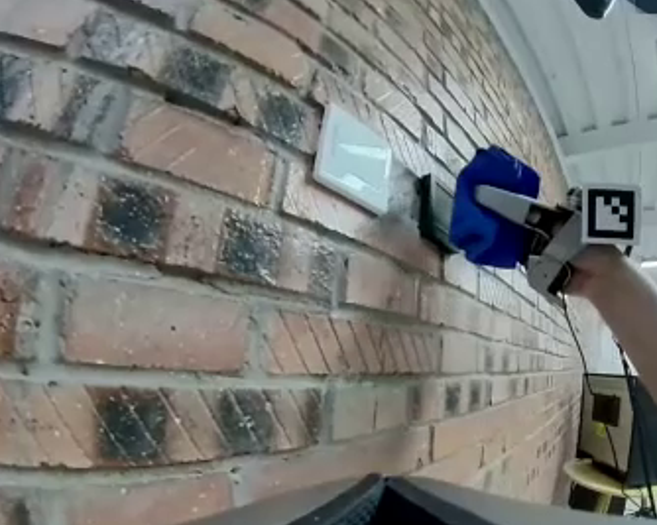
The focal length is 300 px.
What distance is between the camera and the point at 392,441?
28.2cm

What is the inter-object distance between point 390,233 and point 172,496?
0.32 metres

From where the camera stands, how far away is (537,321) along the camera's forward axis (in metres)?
0.76

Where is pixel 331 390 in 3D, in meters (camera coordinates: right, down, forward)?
(0.001, 0.112, 0.245)

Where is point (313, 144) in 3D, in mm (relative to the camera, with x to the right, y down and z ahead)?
(-15, -112, 284)

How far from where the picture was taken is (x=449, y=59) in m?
0.58

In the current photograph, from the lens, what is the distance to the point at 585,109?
179.1 cm

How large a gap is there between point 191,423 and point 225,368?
0.04m

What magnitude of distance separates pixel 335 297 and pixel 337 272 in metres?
0.02

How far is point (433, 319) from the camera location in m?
0.37

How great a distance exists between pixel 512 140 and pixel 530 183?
0.65 m

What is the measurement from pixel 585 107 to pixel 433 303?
8.720ft

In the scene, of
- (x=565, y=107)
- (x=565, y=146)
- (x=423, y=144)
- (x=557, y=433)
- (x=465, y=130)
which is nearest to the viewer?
(x=423, y=144)

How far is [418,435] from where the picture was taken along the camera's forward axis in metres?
0.31

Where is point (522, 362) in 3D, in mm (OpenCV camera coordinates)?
(484, 236, 615)

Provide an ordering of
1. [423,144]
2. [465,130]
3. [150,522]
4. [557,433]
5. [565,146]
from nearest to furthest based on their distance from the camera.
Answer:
[150,522]
[423,144]
[465,130]
[557,433]
[565,146]

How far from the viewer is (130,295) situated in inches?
6.67

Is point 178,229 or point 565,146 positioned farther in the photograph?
point 565,146

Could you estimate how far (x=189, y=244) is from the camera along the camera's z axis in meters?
0.20

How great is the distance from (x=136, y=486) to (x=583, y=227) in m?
0.44

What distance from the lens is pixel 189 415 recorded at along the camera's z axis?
0.565 feet

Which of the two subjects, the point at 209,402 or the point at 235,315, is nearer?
the point at 209,402

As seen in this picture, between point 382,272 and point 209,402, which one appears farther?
point 382,272
